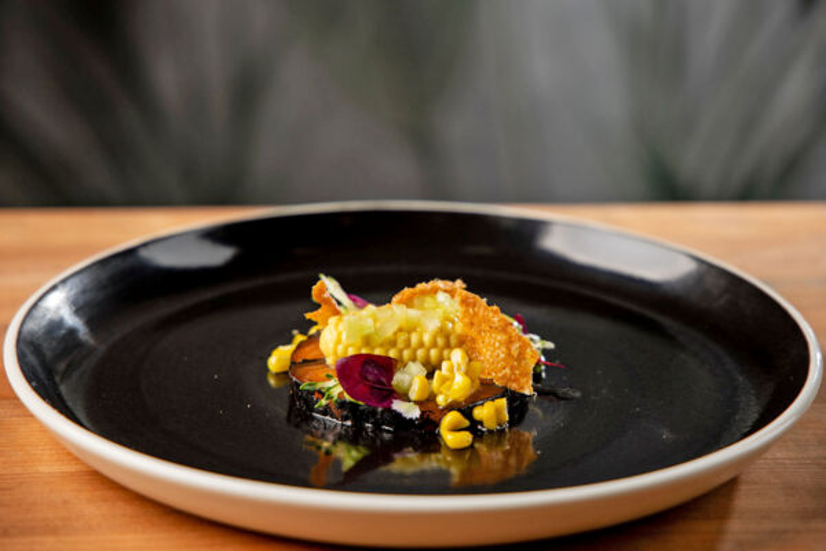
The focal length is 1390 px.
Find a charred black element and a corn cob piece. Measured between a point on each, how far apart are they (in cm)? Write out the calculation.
Charred black element: at (393, 418), depth ~ 45.4 cm
Corn cob piece: at (393, 335), depth ~ 47.0 cm
Offset in the image plane ~ 2.6 cm
Depth offset = 47.0 - 45.4 = 1.6 cm
Total distance = sqrt(offset in the image plane**2 + depth offset**2) = sqrt(2.6**2 + 1.6**2) = 3.1 cm
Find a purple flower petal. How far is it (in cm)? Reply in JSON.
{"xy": [368, 378], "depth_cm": 45.7}
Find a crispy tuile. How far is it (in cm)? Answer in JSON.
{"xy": [485, 335], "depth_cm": 46.8}
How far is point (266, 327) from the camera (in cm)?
54.4
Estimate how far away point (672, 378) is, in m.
0.50
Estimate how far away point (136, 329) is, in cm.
53.6
